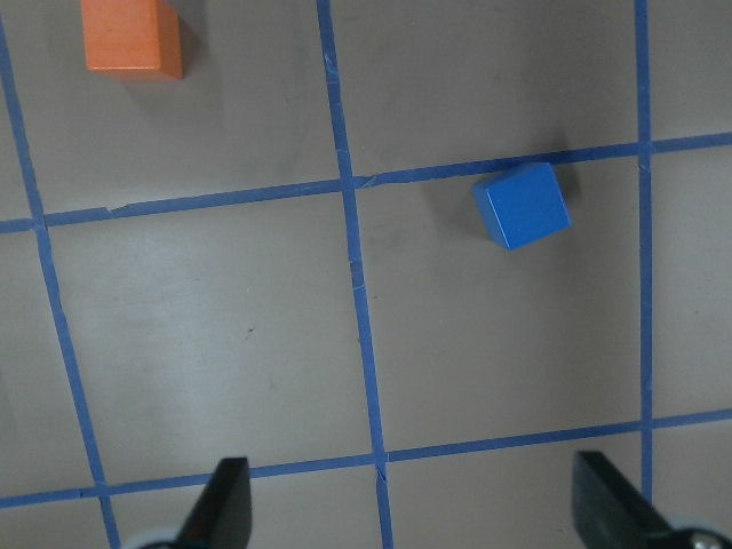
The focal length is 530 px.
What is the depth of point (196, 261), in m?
0.43
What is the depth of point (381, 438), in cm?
46.5
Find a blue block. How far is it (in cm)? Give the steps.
Location: (522, 206)
Edges: (484, 220), (560, 190)
Size in pixels = √((560 - 484)² + (220 - 190)²) = 82 px
Real size ≈ 5.8 cm
Depth = focal length × real size / size in pixels = 530 × 5.8 / 82 = 37.5 cm
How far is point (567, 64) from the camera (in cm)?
40.7
